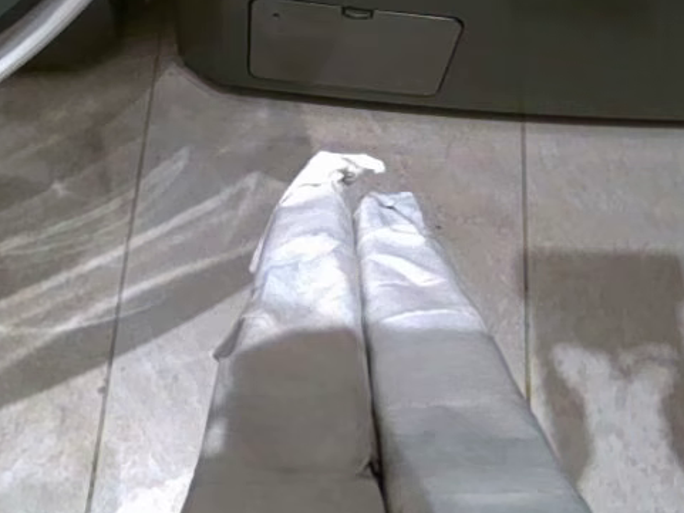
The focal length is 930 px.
Would you say the surface at (161, 347) lies more than 50 cm from where the camera is? Reply YES or NO.
YES
What's the camera depth reading for the surface at (592, 475), in centimeters? Round it. Digits only.
74
farther from camera: the surface at (558, 27) than the surface at (115, 47)? Reply YES or NO.
NO
